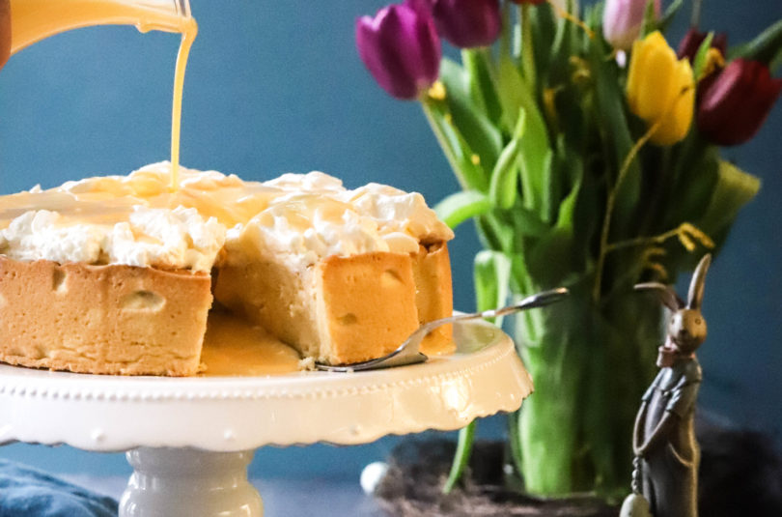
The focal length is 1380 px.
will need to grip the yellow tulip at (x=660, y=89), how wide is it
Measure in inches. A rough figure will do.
2
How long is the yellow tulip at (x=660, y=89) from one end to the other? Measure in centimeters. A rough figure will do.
8
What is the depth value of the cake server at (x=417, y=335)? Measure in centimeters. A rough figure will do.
81
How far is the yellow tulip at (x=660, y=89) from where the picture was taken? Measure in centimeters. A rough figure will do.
103
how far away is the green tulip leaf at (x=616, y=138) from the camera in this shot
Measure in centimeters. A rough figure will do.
106
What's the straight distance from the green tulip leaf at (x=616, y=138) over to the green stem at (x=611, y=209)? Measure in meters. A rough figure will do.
0.06
